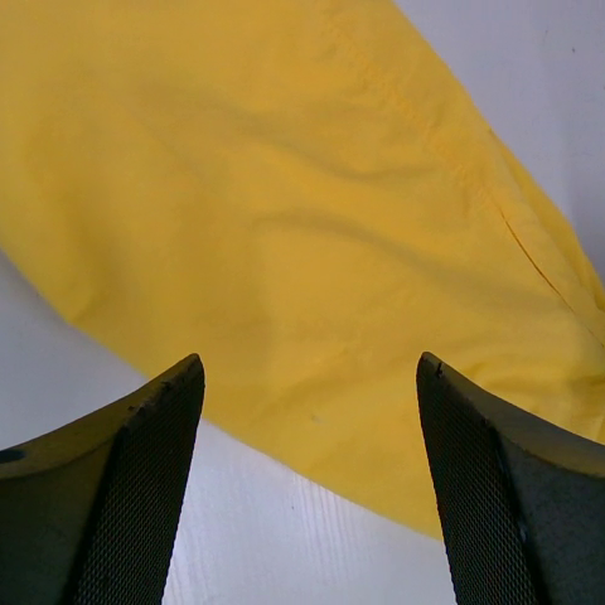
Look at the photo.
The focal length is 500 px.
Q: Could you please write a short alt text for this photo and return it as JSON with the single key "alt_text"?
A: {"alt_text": "Yellow fabric lying on a pale surface, with two dark gripper fingers at the bottom of the view"}
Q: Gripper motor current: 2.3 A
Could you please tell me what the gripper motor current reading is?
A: It is 2.3 A.
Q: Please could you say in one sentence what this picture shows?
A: The picture shows a gripper's two dark fingers over a yellow cloth item laid on a light-coloured surface.
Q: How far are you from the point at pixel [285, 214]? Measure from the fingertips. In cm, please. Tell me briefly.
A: Distance is 16.4 cm.
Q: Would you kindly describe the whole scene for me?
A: A piece of yellow fabric with soft wrinkles and a seam near one edge is spread across a pale, whitish surface. Two dark gripper fingers with textured inner faces reach in from the lower left and lower right corners.
